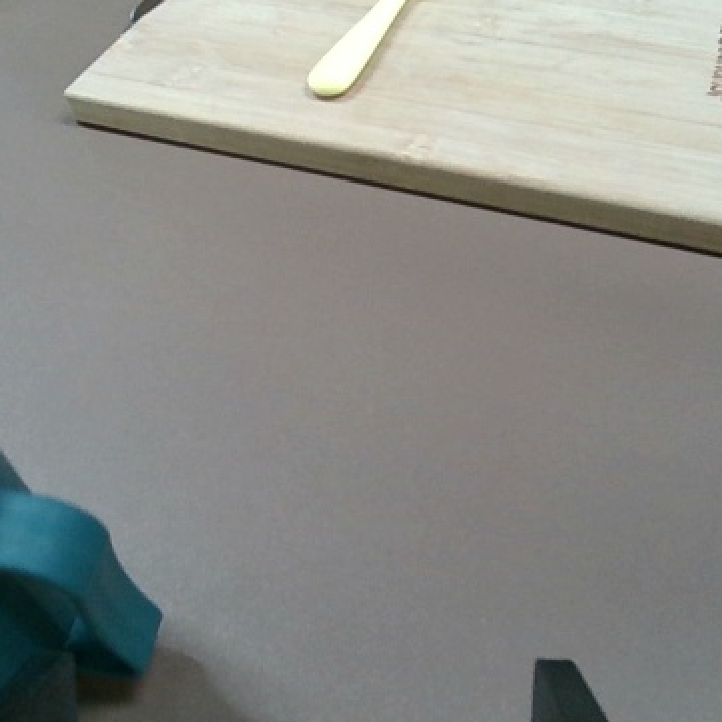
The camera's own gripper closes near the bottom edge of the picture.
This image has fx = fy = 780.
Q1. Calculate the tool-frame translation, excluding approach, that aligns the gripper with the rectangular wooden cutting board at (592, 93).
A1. 4.8 inches right / 7.6 inches up

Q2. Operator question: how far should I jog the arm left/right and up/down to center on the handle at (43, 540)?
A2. 2.2 inches left / 1.3 inches up

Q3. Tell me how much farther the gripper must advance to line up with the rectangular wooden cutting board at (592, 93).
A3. 8.6 inches

